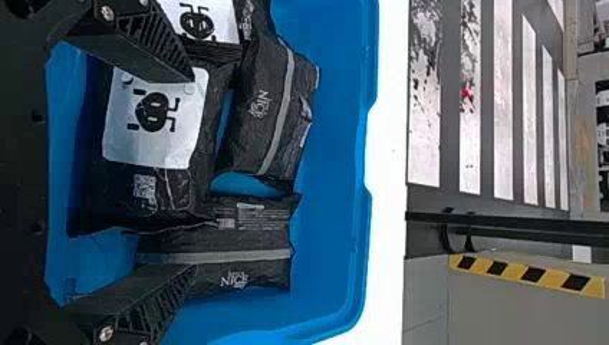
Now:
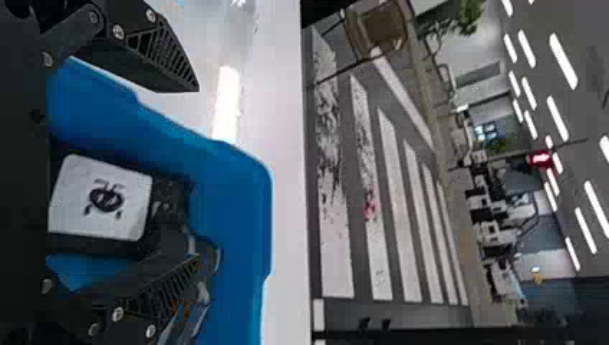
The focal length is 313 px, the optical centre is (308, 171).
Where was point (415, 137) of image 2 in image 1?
[540, 12]
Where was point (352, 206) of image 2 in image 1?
[447, 92]
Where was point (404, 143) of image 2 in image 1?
[522, 19]
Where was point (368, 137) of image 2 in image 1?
[475, 12]
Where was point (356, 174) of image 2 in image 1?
[456, 58]
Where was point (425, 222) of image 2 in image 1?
[533, 117]
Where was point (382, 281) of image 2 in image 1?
[471, 175]
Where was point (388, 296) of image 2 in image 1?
[475, 190]
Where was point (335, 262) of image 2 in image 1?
[422, 151]
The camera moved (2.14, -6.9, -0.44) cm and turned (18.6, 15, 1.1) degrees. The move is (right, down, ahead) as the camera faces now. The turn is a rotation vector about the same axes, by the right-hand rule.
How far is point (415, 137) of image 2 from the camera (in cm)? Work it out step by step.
In image 1: (540, 12)
Lens distortion: small
Corrected for the turn = (540, 12) rotated by (-18.6, -15, -1.1) degrees = (416, 135)
Parallax in y = 135 - 137 = -2 px, too small to triangulate
Depth by eye ~ 511.2 cm
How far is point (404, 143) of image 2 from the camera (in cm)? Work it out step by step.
In image 1: (522, 19)
Lens distortion: small
Corrected for the turn = (522, 19) rotated by (-18.6, -15, -1.1) degrees = (404, 139)
Parallax in y = 139 - 143 = -4 px, too small to triangulate
Depth by eye ~ 443.8 cm
